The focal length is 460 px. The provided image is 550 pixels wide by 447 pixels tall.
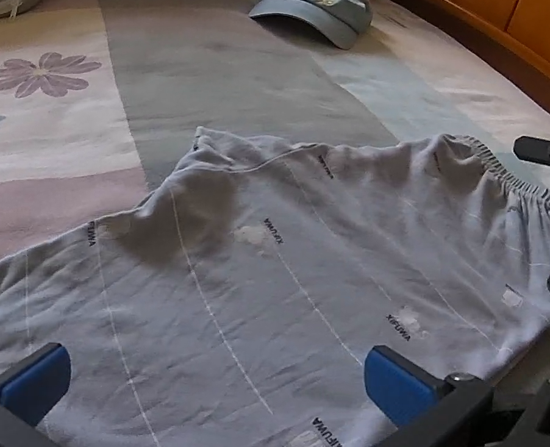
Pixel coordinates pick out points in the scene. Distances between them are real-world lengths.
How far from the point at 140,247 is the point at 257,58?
0.32 m

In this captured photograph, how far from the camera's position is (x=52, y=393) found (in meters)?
0.11

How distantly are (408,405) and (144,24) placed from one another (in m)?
0.52

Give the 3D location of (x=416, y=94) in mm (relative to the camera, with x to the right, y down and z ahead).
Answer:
(178, -159, 531)

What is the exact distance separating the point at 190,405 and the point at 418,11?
3.390 feet

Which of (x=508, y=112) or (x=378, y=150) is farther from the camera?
(x=508, y=112)

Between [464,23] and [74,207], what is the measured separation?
2.961ft

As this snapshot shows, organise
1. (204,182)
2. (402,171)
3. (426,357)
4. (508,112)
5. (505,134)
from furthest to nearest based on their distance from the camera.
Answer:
(508,112) → (505,134) → (402,171) → (204,182) → (426,357)

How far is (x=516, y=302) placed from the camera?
28.5 cm

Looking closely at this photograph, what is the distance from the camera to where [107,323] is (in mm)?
194

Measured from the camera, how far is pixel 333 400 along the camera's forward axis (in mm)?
196

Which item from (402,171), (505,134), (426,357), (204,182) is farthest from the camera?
(505,134)

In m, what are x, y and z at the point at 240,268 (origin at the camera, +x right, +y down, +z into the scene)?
(-0.018, 0.024, 0.242)

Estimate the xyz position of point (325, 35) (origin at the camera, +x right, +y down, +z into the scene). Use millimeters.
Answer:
(77, -269, 615)

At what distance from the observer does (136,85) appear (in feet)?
1.24

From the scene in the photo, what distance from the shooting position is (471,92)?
60.3 centimetres

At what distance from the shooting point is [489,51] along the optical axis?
0.80 metres

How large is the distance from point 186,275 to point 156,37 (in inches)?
13.73

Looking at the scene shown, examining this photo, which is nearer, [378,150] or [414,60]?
[378,150]

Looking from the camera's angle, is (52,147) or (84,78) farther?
(84,78)

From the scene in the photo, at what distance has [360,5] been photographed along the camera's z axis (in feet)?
2.12

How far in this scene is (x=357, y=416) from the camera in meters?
0.19

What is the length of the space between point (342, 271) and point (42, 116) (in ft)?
0.82
